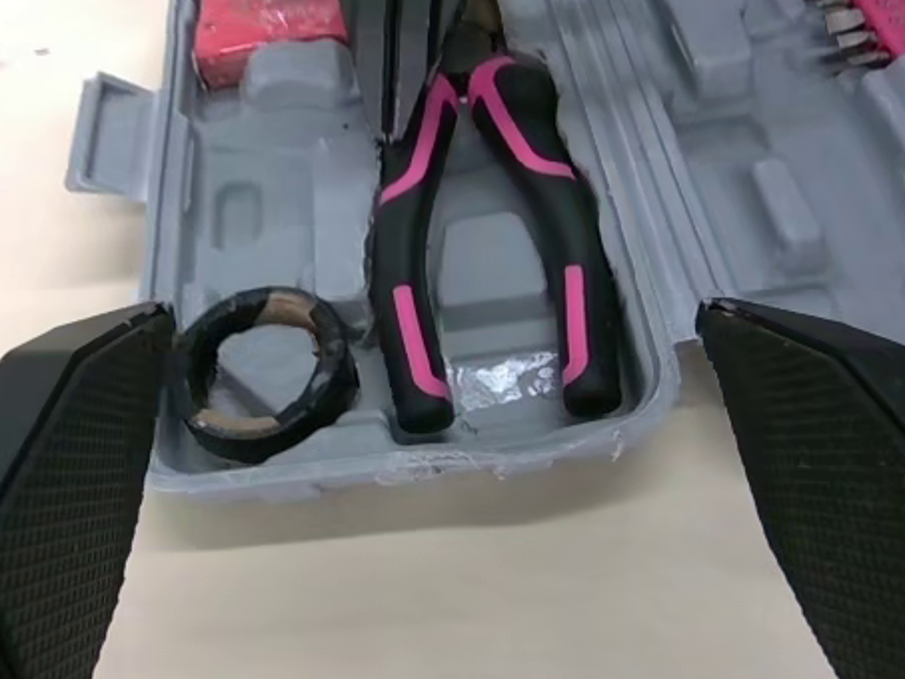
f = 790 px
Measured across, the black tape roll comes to 42mm.
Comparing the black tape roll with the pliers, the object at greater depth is the pliers.
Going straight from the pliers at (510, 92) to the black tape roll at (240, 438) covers 112mm.
